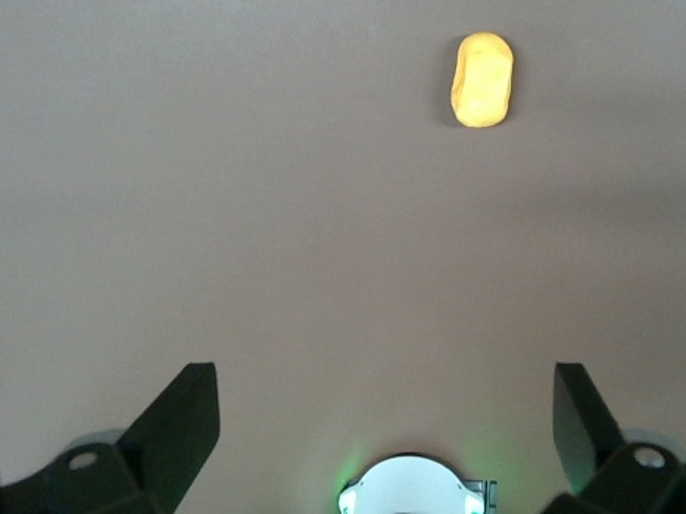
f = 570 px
Query: How long do you think the potato is?
Result: 9.1 centimetres
Query: What's the depth to the potato?
Result: 54.7 centimetres
Query: How much jaw opening does the potato require?
Result: 5.6 centimetres
